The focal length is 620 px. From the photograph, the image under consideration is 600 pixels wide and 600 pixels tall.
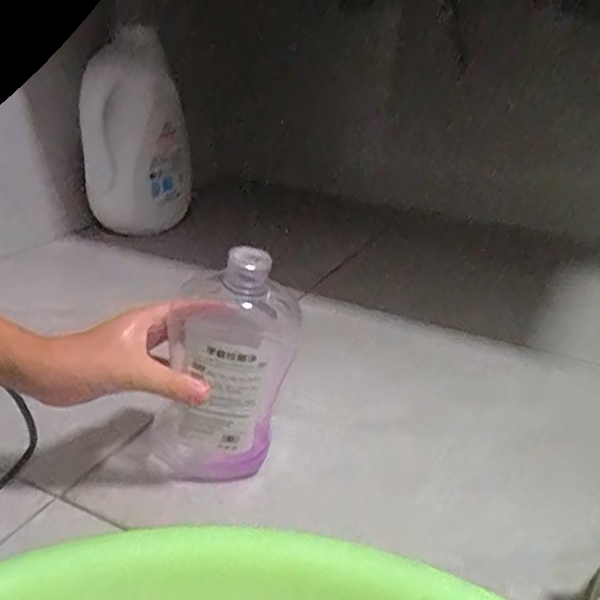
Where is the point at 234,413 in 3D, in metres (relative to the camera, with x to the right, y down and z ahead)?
(-0.044, 0.077, 0.418)

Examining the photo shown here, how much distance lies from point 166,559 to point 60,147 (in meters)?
0.72

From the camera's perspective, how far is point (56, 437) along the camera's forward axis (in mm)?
498

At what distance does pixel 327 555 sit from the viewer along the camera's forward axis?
243 mm

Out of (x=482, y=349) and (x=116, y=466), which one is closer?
(x=116, y=466)

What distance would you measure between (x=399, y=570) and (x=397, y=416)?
32.6 centimetres

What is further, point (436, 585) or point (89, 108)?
point (89, 108)

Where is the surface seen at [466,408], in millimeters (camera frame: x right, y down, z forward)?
(155, 101, 577)

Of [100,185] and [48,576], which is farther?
[100,185]

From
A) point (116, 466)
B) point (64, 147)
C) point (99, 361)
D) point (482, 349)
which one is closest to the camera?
point (99, 361)

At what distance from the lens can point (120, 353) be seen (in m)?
0.40

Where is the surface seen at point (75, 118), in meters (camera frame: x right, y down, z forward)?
(-0.305, -0.246, 0.839)

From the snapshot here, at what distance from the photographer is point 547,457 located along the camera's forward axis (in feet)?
1.71

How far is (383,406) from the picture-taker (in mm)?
569

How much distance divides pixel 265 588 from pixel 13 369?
8.86 inches

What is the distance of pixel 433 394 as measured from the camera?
59.6 centimetres

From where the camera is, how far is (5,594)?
0.23 meters

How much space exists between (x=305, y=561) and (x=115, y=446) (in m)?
0.29

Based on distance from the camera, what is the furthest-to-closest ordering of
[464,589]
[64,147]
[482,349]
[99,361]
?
[64,147], [482,349], [99,361], [464,589]

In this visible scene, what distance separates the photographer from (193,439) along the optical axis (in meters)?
0.43

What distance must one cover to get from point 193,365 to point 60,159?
559 mm

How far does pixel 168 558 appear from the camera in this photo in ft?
0.80

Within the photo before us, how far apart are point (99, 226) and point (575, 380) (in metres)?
0.64
